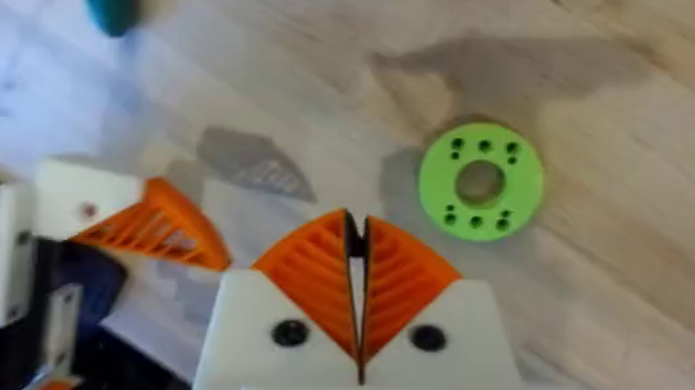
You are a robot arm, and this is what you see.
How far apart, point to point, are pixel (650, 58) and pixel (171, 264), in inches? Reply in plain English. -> Taking depth into account, pixel (650, 58) and pixel (171, 264) are 16.2 in apart.
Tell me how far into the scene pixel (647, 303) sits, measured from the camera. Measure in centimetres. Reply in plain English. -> The camera sees pixel (647, 303) at a depth of 37.9 cm.
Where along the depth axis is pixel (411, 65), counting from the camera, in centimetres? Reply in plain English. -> In camera coordinates, pixel (411, 65) has a depth of 36.4 cm.
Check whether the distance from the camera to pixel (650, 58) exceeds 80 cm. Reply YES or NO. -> NO
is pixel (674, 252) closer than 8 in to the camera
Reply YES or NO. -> NO
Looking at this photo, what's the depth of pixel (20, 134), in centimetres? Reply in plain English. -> The range from the camera to pixel (20, 134) is 42.9 cm.
